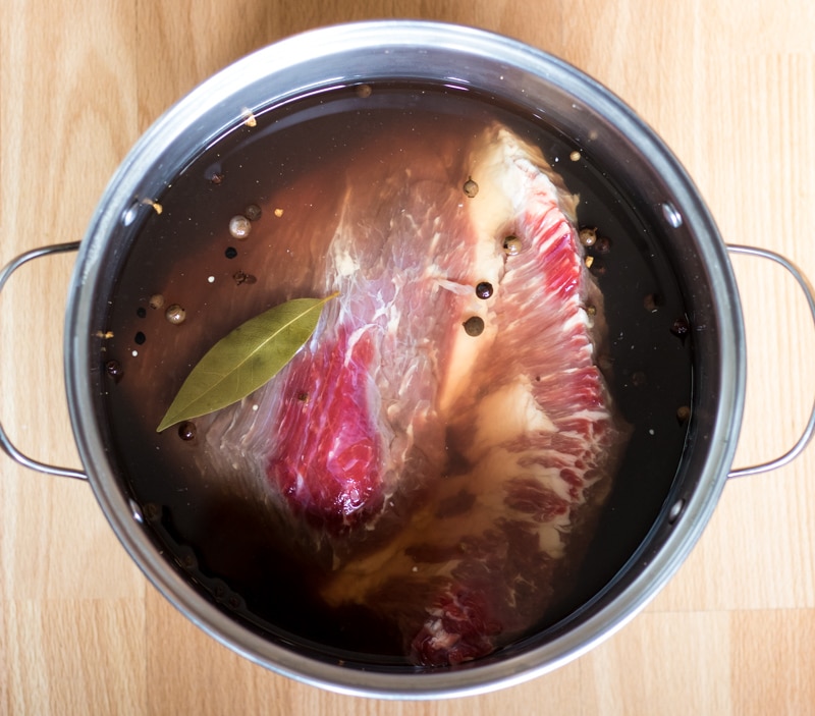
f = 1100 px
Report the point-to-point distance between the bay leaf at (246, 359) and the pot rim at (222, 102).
Roughly 3.6 inches.
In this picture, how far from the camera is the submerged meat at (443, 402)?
Roughly 16.0 inches.
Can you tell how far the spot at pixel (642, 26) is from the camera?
Roughly 16.8 inches.
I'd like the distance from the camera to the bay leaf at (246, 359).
Roughly 15.5 inches.
